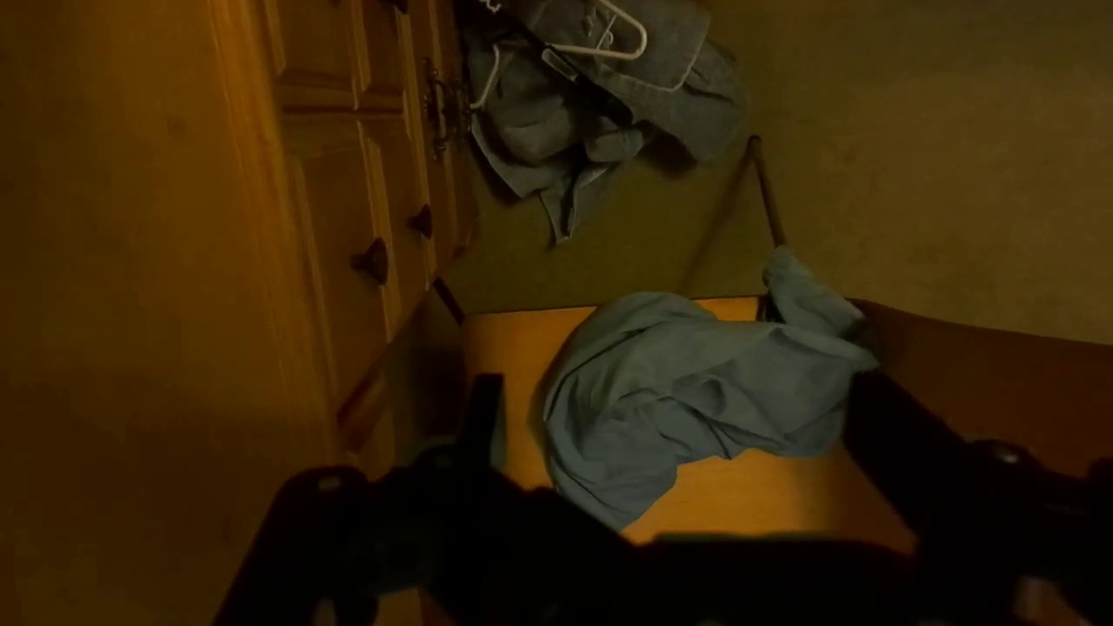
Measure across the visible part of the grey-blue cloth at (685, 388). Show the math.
Real size ≈ 34.7 cm
Edges: (548, 440), (864, 321)
Apparent size = √((864 - 548)² + (440 - 321)²) = 338 px
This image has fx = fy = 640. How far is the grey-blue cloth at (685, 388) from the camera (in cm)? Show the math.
Distance = focal length × real size / apparent size = 640 × 34.7 / 338 = 65.7 cm
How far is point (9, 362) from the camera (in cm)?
32.7
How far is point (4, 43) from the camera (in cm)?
27.6
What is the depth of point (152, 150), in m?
0.290
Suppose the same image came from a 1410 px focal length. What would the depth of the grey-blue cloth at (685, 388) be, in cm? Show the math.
Distance = focal length × real size / apparent size = 1410 × 34.7 / 338 = 144.8 cm
